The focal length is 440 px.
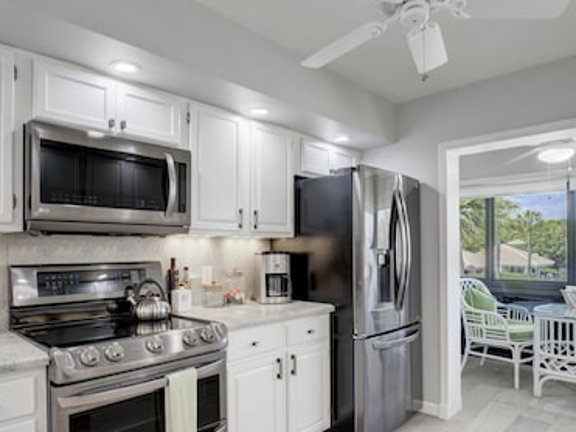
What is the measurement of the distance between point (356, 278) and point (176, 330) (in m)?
1.34

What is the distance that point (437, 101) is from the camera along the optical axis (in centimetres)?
364

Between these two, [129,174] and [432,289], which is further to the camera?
[432,289]

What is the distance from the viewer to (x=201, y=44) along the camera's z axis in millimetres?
2277

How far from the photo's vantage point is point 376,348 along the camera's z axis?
2.95 m

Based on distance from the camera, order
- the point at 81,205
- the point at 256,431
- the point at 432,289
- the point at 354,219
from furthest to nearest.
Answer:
the point at 432,289 > the point at 354,219 > the point at 256,431 > the point at 81,205

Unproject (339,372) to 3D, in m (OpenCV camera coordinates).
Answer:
(0.35, 1.08, 2.95)

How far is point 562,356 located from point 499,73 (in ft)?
8.25

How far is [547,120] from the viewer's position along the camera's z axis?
10.2 ft

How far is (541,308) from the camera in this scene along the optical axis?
4.14m

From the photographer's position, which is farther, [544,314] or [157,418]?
[544,314]

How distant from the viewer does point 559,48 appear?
9.60 ft

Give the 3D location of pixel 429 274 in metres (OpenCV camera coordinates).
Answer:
(1.13, 0.48, 3.55)

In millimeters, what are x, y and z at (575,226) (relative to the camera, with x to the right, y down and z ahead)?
(3349, 143, 5307)

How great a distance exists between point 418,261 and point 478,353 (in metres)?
2.06

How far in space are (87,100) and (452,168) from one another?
9.03 ft

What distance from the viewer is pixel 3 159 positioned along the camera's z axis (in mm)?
1843

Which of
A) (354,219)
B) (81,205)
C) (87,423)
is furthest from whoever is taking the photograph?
(354,219)

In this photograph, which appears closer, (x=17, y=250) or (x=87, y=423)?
(x=87, y=423)

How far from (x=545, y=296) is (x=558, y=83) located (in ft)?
10.8

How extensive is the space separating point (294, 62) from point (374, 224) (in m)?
1.18

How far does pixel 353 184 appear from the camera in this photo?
295 centimetres

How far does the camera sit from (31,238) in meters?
2.15
